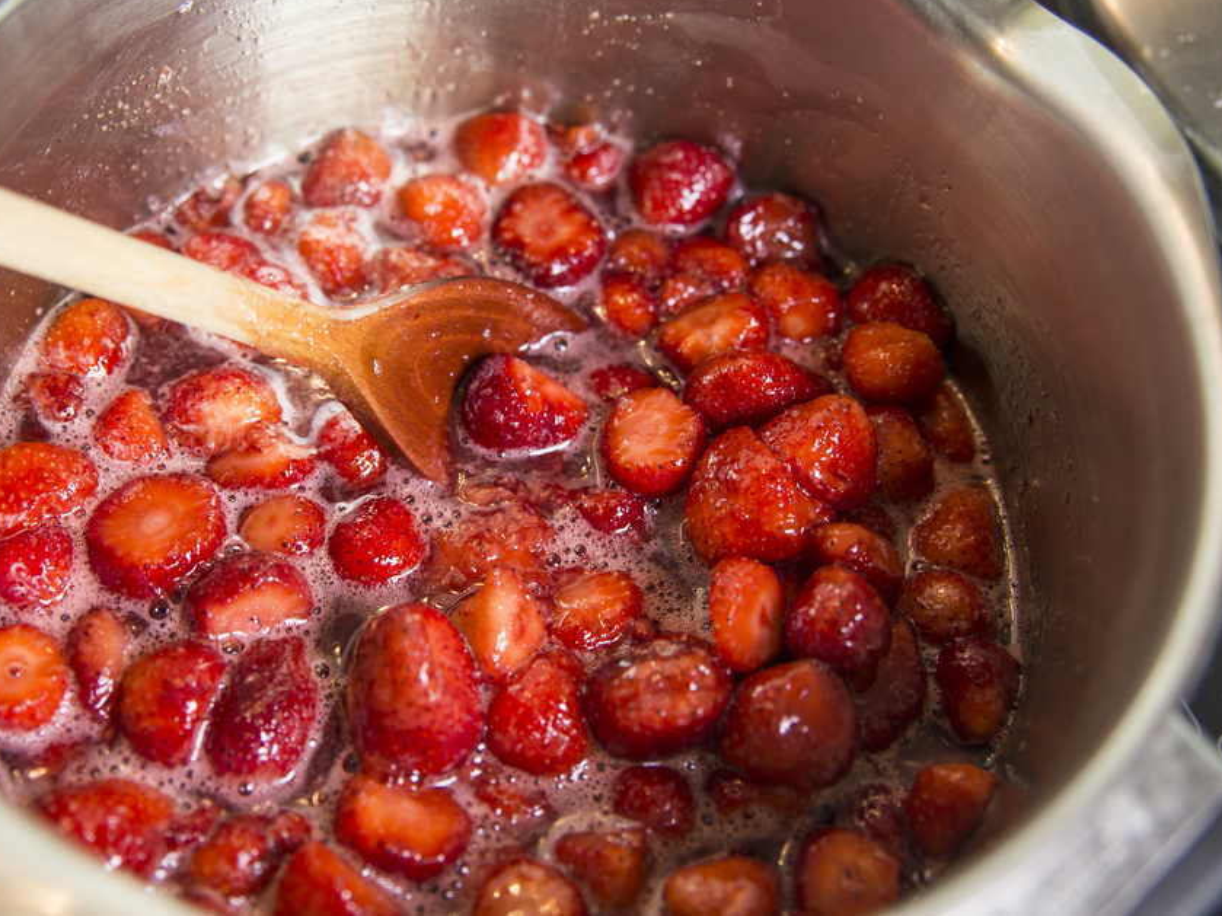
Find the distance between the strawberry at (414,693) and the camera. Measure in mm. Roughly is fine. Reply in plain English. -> 286 millimetres from the camera.
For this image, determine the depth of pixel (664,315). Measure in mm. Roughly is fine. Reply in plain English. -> Somewhere near 373 millimetres.
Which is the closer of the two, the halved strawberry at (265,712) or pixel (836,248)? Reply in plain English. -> The halved strawberry at (265,712) is closer.
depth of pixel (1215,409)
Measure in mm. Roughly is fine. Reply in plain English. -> Looks like 253 millimetres.
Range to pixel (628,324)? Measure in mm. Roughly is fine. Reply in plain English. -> It's 370 millimetres away.
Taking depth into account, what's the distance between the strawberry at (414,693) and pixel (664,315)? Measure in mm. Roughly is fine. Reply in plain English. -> My estimate is 131 millimetres.
